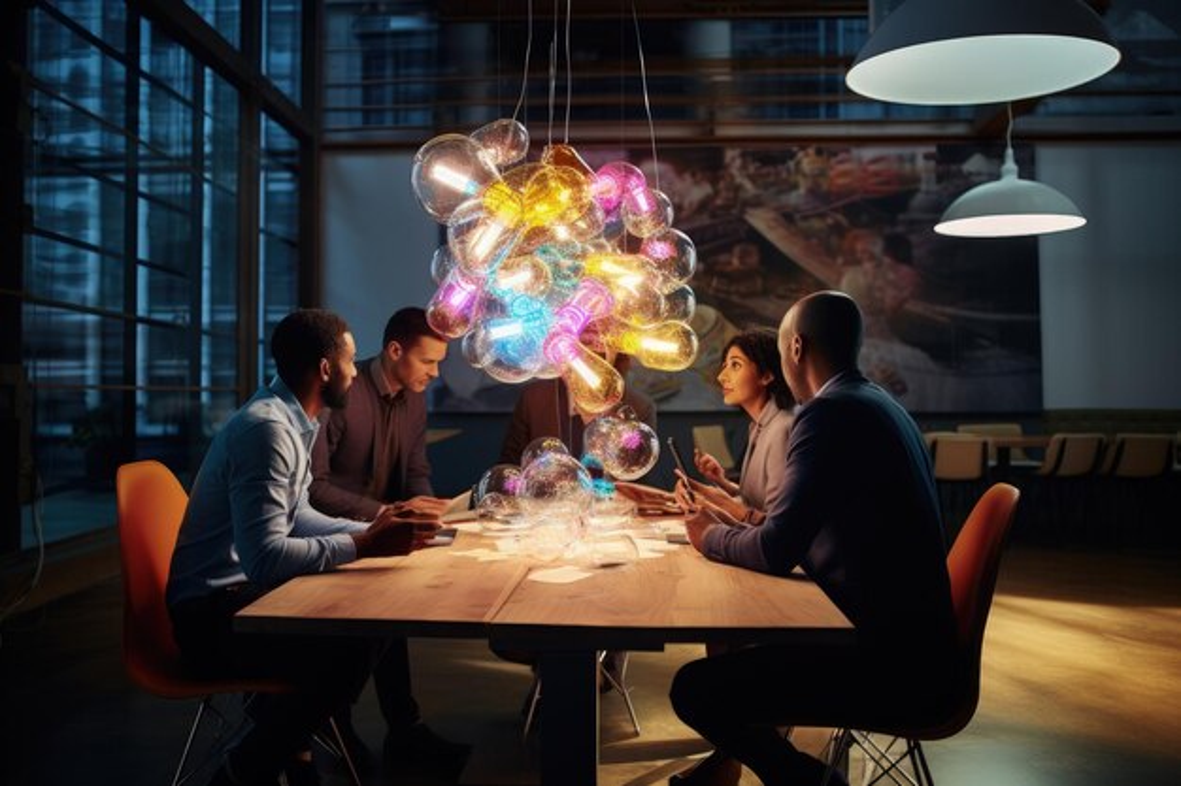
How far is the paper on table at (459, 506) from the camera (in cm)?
316.6
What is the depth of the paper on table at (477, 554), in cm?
239.8
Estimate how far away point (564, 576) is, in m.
2.089
